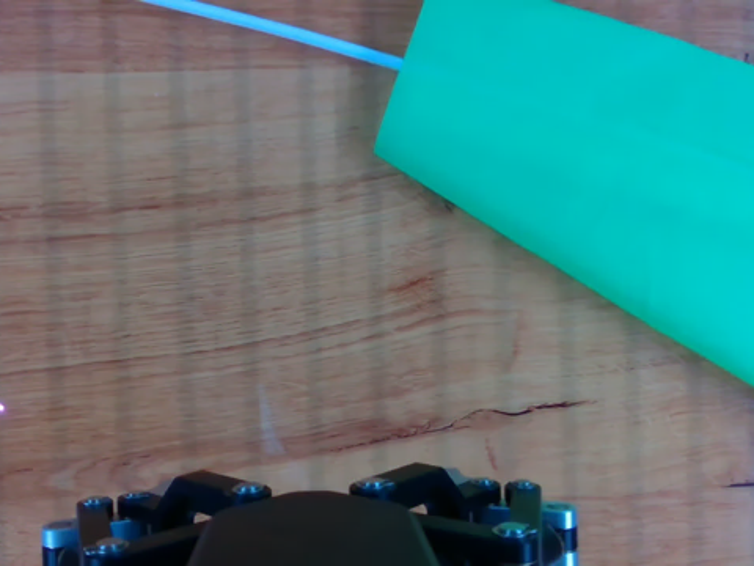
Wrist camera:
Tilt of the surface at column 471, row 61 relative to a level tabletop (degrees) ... 2°
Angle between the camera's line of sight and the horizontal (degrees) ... 84°
